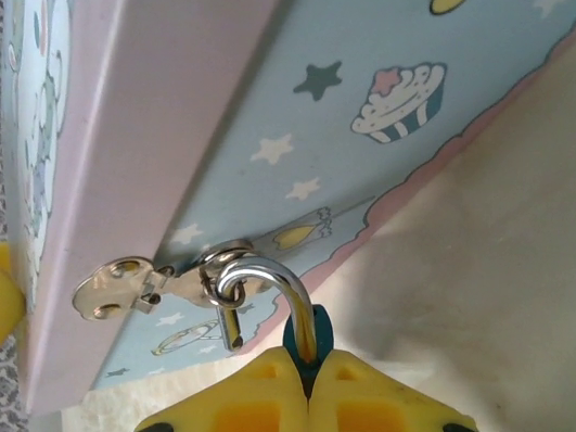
1. Determine the distance from the cartoon-printed tin box at pixel (395, 38) to the padlock at pixel (310, 339). (Unit: cm) Leave out the unit.
6.1
2. Is the spot at (32, 319) out past 8 cm from the camera?
Yes
3. Is the distance from the camera to the cartoon-printed tin box at pixel (395, 38) greater than the distance to the hasp at pixel (118, 288)?
No
4. Depth reading at the silver shackle at pixel (281, 277) in cm? Leave out the unit.
8.8
5. Can you tell how far the padlock at pixel (310, 339) is from the camera in cm? Leave out the unit.
9.1
